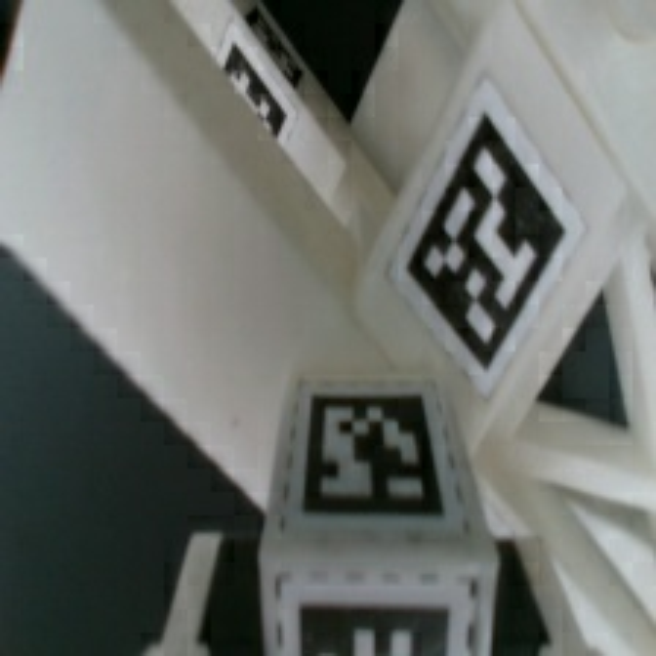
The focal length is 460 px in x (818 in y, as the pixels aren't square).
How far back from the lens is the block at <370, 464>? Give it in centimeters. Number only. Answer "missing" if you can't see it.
7.0
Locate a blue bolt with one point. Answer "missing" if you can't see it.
missing
